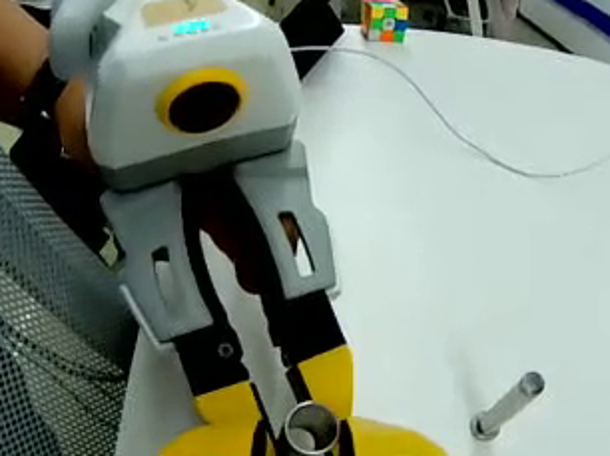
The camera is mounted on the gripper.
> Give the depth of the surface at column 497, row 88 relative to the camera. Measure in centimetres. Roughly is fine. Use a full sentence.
From the lens, the surface at column 497, row 88 is about 48 centimetres away.
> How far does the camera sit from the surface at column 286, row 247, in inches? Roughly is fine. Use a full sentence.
The surface at column 286, row 247 has a depth from the camera of 6 inches.
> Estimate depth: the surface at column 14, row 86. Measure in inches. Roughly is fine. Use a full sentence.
The distance from the camera to the surface at column 14, row 86 is 8 inches.
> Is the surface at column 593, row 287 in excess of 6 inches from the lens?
yes
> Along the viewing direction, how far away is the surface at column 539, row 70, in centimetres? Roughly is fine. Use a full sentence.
The distance from the camera to the surface at column 539, row 70 is 55 centimetres.
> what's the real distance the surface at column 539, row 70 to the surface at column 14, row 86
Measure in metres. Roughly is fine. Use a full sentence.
The surface at column 539, row 70 and the surface at column 14, row 86 are 0.66 metres apart.
